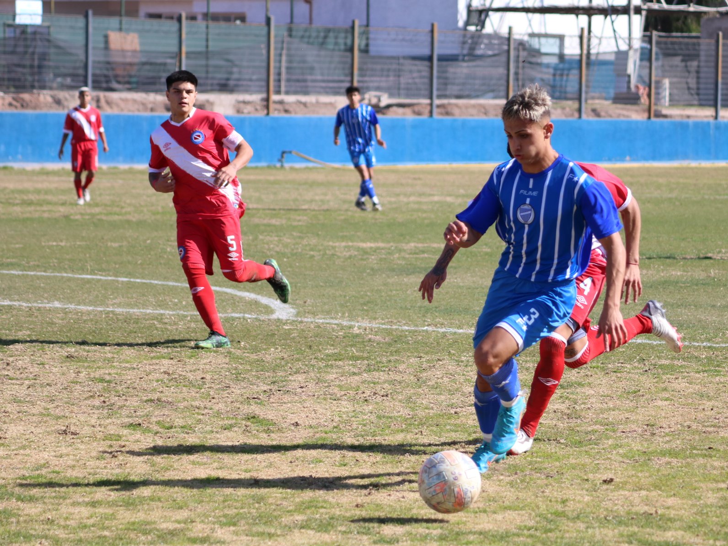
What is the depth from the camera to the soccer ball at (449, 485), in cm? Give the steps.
Edge pixels: (417, 481), (481, 481)
Actual size across the view ≈ 25.9 cm
Apparent size = 481 - 417 = 64 px
Focal length ≈ 2180 px
Depth = focal length * actual size / apparent size = 2180 * 25.9 / 64 = 882.2 cm
